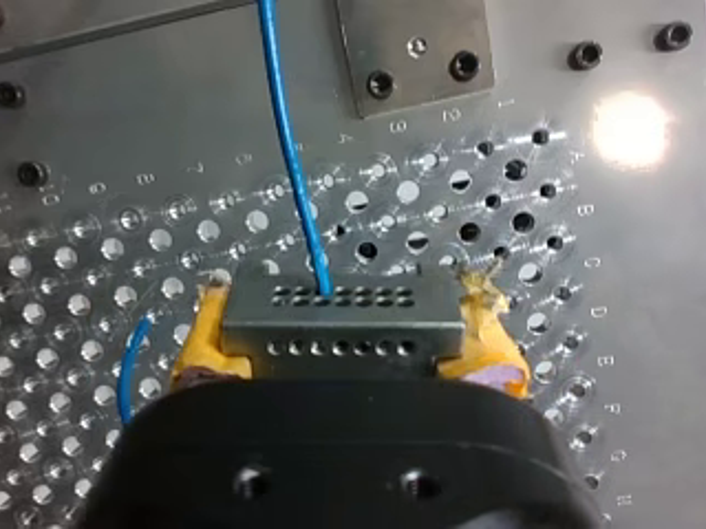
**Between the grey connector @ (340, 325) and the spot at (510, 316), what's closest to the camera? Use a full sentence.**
Between the spot at (510, 316) and the grey connector @ (340, 325), the nearer to the camera turns out to be the grey connector @ (340, 325).

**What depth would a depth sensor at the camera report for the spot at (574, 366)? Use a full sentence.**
The camera sees the spot at (574, 366) at a depth of 26.1 centimeters.

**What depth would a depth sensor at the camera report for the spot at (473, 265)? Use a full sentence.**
The spot at (473, 265) appears at a camera distance of 25.6 centimeters.

